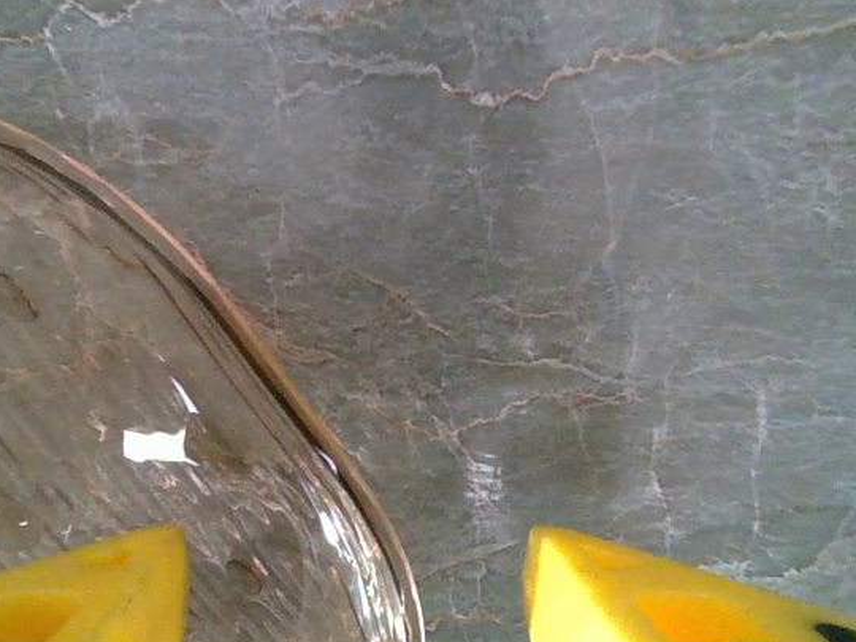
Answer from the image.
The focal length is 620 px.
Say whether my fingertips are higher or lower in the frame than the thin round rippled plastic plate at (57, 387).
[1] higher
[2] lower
[2]
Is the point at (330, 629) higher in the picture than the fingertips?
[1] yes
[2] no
[2]
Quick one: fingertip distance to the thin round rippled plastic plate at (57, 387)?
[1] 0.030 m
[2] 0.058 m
[2]
